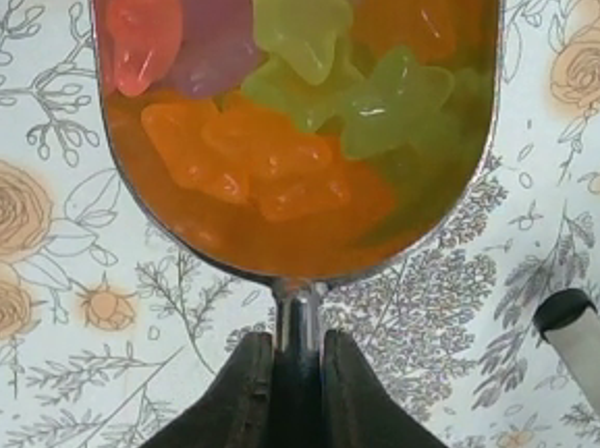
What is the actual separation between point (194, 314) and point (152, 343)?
0.81 inches

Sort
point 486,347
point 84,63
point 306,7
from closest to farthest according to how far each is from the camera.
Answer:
point 306,7, point 84,63, point 486,347

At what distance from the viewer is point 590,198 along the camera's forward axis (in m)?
0.30

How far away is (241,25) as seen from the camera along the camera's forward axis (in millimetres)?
111

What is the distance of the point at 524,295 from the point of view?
0.33 metres

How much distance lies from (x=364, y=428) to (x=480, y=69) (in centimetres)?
5.2

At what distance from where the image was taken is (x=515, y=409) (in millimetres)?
370

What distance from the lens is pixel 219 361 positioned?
321 mm

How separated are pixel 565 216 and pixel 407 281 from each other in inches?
2.53

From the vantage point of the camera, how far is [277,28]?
4.34 inches

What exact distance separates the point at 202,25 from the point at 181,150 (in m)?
0.02

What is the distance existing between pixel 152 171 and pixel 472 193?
19.5cm

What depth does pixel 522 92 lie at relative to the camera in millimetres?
273

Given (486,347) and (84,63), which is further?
(486,347)

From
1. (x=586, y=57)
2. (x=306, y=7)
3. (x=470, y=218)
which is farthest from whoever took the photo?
(x=470, y=218)

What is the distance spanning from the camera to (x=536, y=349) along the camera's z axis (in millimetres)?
349

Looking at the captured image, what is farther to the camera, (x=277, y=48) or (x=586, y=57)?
(x=586, y=57)

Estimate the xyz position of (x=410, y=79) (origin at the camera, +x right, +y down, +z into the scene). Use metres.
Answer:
(0.015, -0.020, 0.113)

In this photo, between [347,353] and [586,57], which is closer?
[347,353]

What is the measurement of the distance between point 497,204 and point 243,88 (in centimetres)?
20.3

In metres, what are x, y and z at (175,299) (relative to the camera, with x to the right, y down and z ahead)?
(-0.046, 0.028, 0.299)

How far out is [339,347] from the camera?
0.13m

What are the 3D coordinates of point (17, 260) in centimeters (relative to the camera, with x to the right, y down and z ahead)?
(-9.6, 1.2, 27.7)
